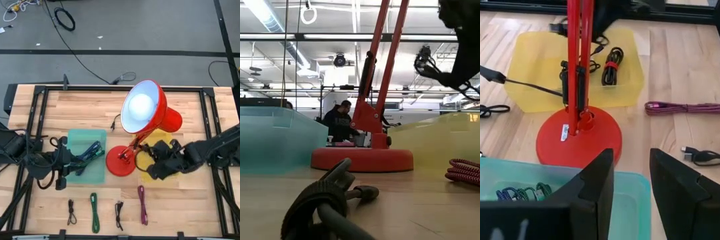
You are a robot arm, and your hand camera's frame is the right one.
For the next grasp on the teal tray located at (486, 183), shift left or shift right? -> left
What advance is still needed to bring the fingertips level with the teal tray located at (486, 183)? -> 0.182 m
